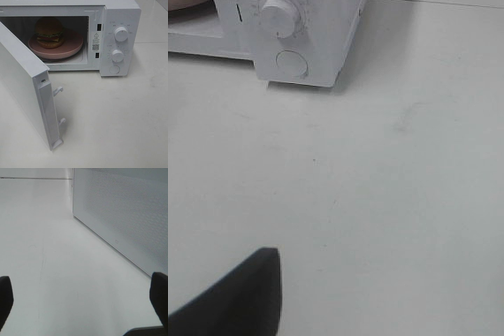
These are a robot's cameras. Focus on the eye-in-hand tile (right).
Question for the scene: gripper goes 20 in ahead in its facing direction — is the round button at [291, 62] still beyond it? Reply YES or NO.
NO.

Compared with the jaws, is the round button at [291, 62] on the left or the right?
Left.

